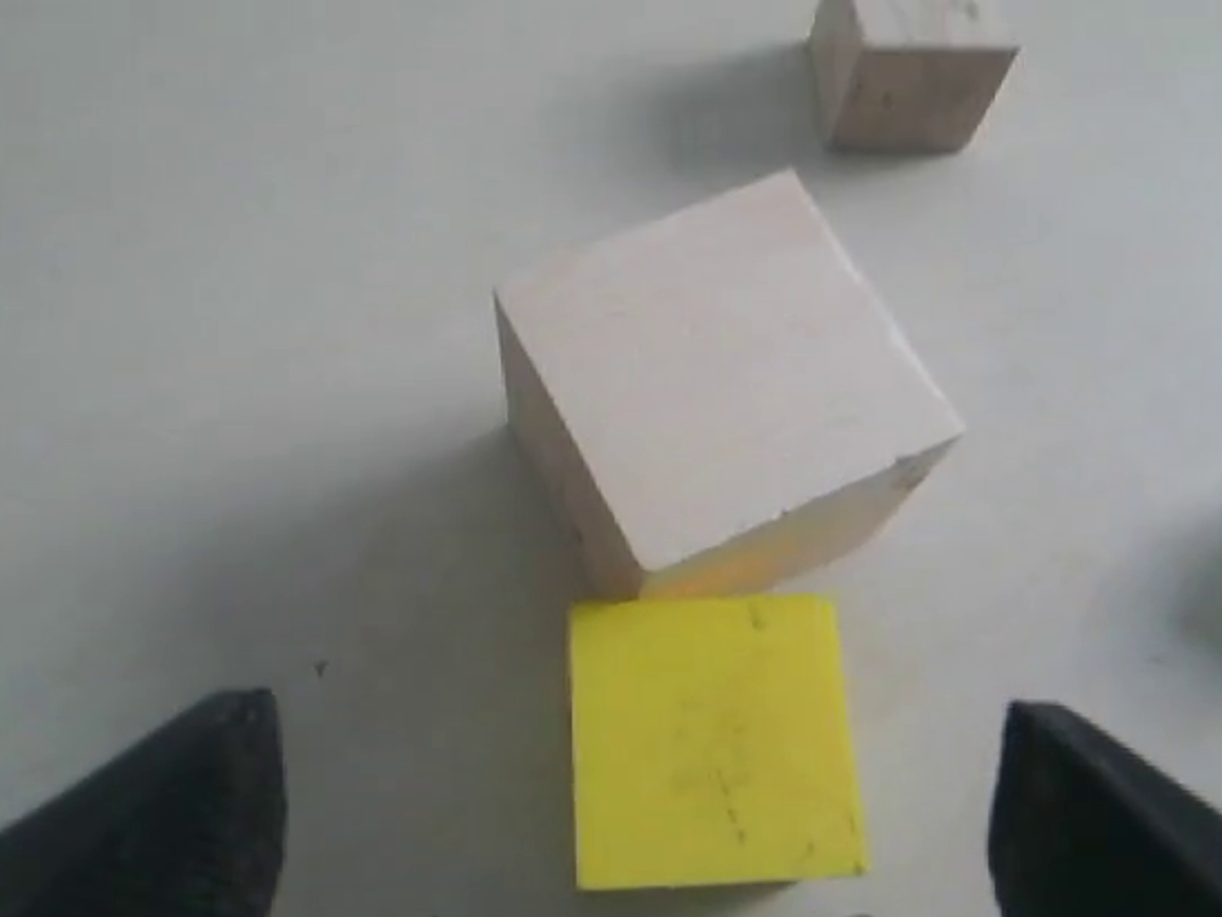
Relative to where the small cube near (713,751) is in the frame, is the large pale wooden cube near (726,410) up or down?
up
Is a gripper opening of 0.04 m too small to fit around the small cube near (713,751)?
Yep.
